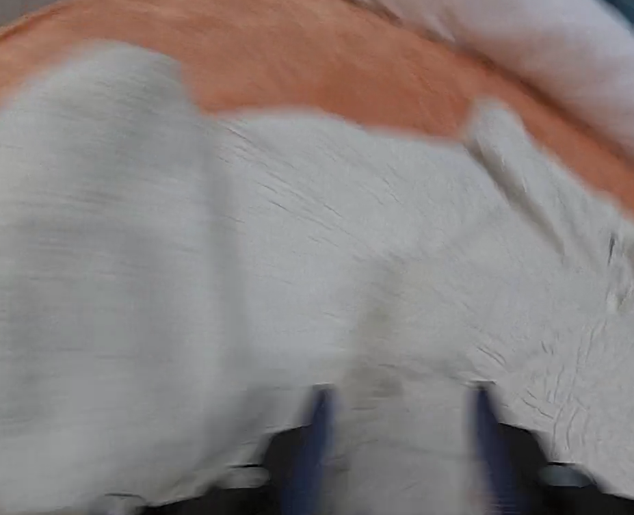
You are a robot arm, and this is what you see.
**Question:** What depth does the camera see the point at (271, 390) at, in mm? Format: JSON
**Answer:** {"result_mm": 138}

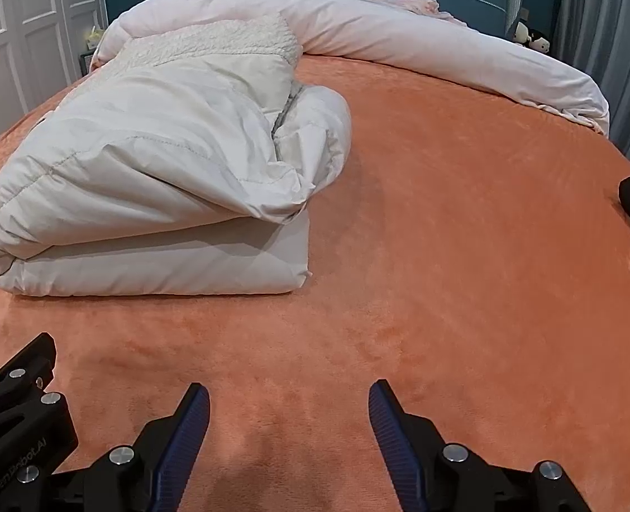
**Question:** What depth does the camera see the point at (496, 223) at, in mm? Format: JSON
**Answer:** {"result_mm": 345}

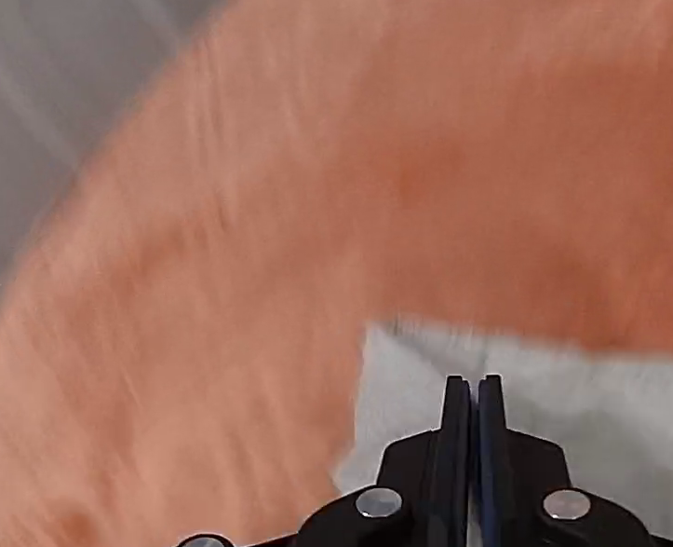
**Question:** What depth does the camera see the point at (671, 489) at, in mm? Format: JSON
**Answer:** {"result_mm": 111}

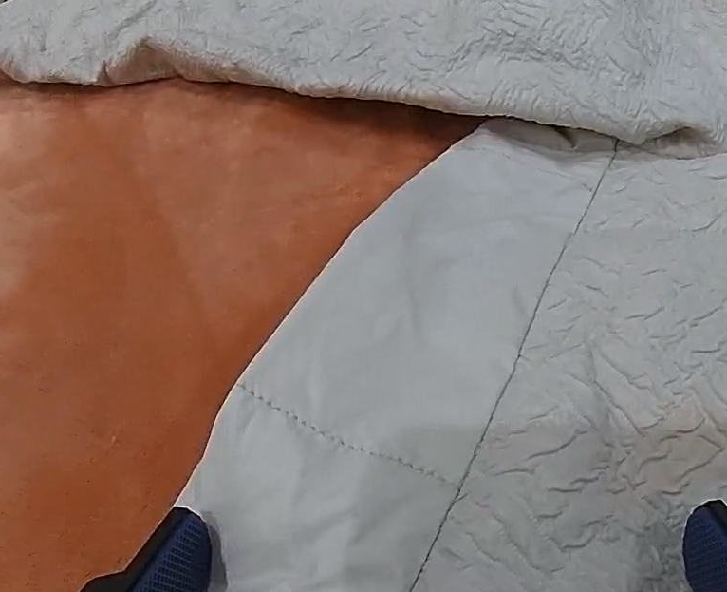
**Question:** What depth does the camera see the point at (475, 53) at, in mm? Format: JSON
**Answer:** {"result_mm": 227}

